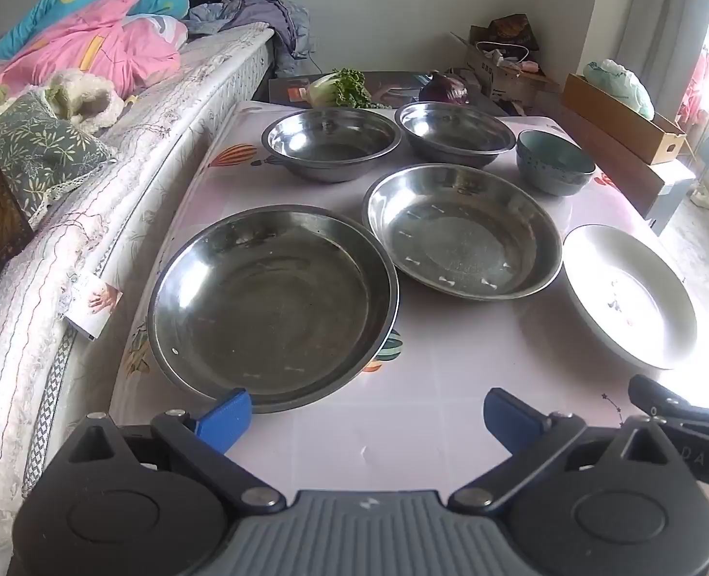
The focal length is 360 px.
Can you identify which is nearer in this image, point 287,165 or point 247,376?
point 247,376

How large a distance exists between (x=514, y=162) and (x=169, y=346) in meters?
0.494

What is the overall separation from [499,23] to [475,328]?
1914 mm

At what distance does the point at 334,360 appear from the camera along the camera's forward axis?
0.841 feet

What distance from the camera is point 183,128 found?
21.62 inches

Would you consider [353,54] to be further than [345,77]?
Yes

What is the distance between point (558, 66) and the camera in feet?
4.154

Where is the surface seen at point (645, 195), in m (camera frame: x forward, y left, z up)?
(0.778, -0.846, 0.287)

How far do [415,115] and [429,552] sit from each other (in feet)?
1.761

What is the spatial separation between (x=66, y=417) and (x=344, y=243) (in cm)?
32.5

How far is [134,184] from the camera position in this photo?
1.282ft

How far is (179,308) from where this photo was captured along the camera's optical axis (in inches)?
11.07

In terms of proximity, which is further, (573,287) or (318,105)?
(318,105)

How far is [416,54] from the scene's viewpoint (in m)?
1.659

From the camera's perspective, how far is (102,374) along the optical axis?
32.6 cm

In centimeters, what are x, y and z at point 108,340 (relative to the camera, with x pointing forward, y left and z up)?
(34.9, 28.8, -5.7)

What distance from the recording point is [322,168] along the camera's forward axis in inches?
15.02

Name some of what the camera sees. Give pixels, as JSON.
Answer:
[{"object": "teal ceramic bowl", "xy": [556, 161]}]
